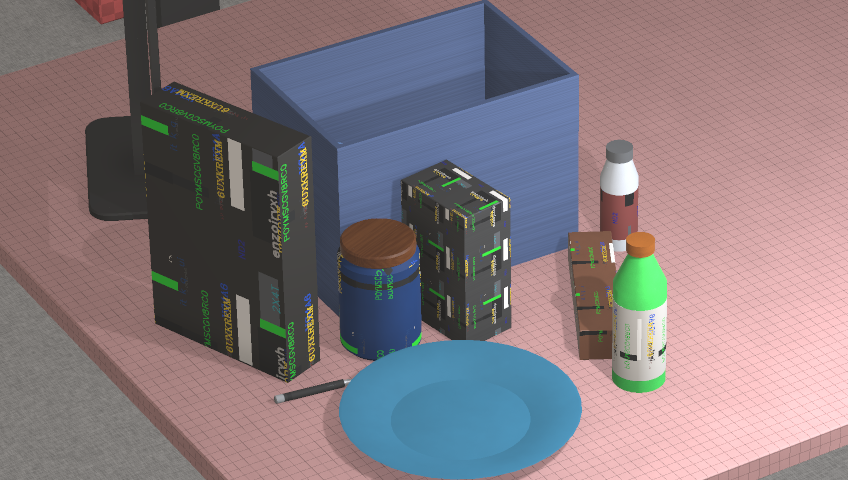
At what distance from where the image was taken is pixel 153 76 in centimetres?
409.6

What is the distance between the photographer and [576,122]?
425.7 cm

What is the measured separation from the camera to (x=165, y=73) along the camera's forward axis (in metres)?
4.686

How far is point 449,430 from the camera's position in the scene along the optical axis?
4039 mm

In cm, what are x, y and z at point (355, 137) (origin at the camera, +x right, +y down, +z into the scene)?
(-7.7, -11.5, 436.4)

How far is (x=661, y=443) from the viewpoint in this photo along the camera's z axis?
4019mm

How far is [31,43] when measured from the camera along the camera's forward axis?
653.0 centimetres

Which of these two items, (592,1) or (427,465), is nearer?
(427,465)

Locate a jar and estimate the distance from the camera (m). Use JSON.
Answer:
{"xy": [379, 288], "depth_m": 4.099}

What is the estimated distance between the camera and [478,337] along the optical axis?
4175mm

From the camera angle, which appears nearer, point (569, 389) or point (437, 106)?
point (569, 389)

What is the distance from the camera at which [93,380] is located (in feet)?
18.635

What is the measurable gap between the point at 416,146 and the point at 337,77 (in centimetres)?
19.4

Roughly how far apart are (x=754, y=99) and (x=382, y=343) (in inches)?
27.55

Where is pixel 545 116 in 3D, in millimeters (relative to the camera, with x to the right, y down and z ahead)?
(133, -135, 4230)

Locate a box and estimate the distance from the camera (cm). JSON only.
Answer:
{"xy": [460, 251], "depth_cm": 410.9}

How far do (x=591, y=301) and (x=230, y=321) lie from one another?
0.390 metres

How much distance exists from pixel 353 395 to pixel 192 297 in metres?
0.221
